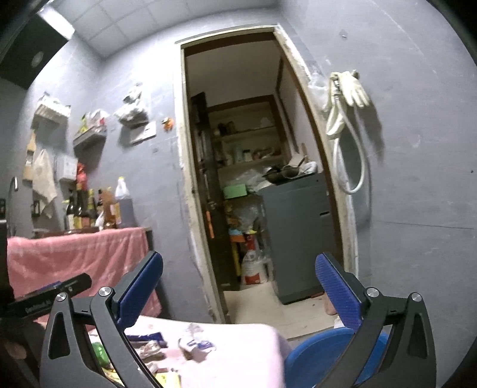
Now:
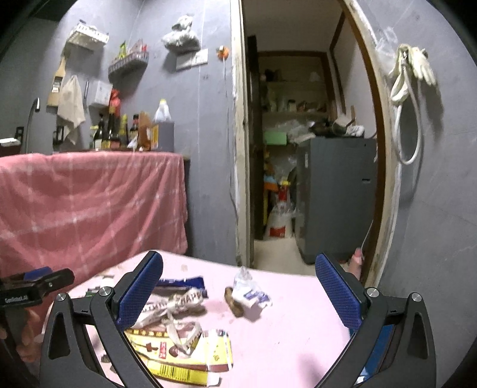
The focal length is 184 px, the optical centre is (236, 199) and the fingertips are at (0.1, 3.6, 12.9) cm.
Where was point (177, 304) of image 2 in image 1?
[142, 351]
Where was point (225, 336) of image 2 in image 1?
[174, 372]
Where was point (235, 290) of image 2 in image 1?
[182, 340]
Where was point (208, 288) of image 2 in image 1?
[168, 340]
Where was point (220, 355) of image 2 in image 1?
[171, 385]
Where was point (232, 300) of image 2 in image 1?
[181, 347]
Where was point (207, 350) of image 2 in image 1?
[163, 380]
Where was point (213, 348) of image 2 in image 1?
[166, 380]
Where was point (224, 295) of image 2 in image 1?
[178, 345]
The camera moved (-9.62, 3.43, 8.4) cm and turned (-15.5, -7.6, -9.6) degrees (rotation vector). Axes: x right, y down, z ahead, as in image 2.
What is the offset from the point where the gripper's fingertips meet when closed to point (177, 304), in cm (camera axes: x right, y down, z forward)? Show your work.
Match in image 1: (142, 351)
Lens distortion: too large to triangulate
Depth ≈ 21.4 cm
Right of the camera ≈ -8.1 cm
Down from the camera ≈ 14.4 cm
Offset = (right, down, depth) - fingertips = (-8.1, 14.4, 21.4) - (0.1, 3.6, 12.9) = (-8.2, 10.8, 8.5) cm
Would the fingertips close on that exact spot? no
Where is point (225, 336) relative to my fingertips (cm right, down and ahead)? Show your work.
Match in image 1: (174, 372)
Lens distortion: too large to triangulate
Depth ≈ 17.3 cm
Right of the camera ≈ -1.3 cm
Down from the camera ≈ 16.2 cm
Offset = (right, down, depth) - fingertips = (-1.3, 16.2, 17.3) - (0.1, 3.6, 12.9) = (-1.4, 12.6, 4.4) cm
Would the fingertips close on that exact spot? no
